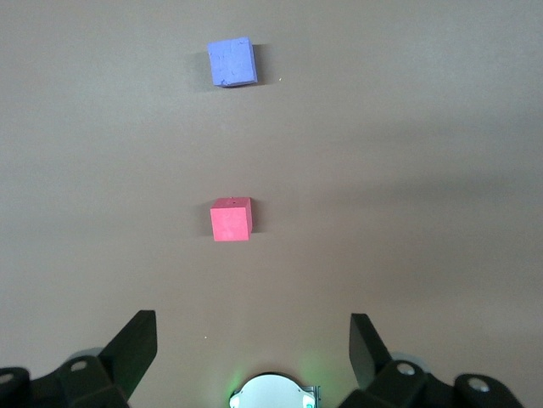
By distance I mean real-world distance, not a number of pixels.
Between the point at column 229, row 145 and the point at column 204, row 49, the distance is 15.7cm.
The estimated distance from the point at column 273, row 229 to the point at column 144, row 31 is 39.4cm.
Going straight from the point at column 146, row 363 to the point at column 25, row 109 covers 61.9cm.
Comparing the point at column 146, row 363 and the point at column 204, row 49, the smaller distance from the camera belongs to the point at column 146, row 363.
